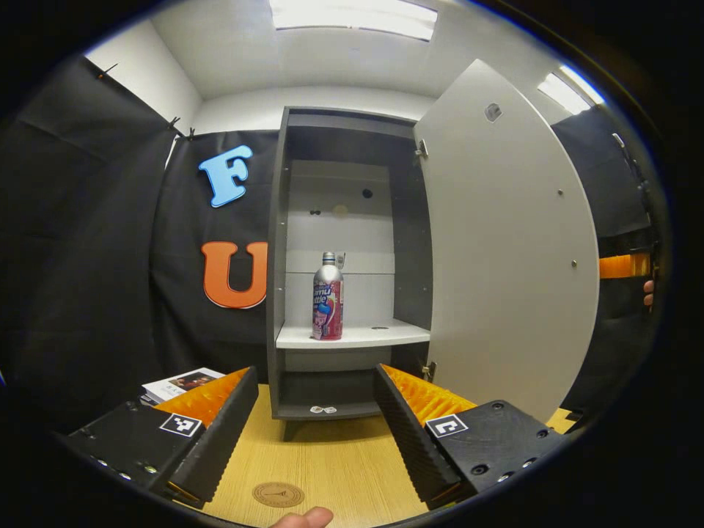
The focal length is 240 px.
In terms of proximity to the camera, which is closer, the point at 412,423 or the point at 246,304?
the point at 412,423

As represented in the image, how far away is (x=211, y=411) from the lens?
76 mm

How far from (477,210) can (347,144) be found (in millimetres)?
422

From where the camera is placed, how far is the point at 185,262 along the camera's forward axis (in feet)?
2.458

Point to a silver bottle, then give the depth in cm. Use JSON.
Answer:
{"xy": [328, 298], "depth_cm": 43.2}

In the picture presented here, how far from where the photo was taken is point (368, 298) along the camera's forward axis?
27.97 inches

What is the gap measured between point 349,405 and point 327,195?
674mm

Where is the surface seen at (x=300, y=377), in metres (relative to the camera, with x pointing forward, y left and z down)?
(0.592, 0.140, 0.372)

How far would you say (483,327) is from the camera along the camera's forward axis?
0.324m

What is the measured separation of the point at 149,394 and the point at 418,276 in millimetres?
781

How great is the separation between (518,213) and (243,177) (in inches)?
39.10

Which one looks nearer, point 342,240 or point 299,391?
point 299,391

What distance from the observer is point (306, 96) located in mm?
1324

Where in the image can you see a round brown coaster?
(278, 494)

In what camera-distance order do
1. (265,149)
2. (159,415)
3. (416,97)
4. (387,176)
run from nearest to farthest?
1. (159,415)
2. (387,176)
3. (265,149)
4. (416,97)

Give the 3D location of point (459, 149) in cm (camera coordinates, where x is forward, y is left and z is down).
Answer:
(36.6, -21.3, -24.6)

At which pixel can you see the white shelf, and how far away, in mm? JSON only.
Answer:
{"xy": [383, 335], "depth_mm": 472}

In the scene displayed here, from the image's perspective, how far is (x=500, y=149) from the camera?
26.8 centimetres

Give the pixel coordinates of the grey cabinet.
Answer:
(277,293)

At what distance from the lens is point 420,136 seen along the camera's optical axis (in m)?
0.493

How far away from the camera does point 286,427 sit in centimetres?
46.2
